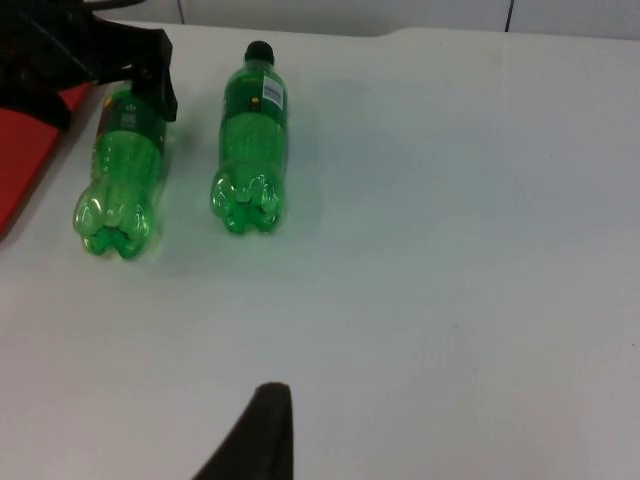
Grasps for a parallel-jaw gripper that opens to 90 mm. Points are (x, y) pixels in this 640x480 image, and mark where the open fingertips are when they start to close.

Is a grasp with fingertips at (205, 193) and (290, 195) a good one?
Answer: No

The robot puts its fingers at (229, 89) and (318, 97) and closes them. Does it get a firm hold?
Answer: No

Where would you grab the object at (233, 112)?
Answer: [[210, 145], [297, 143]]

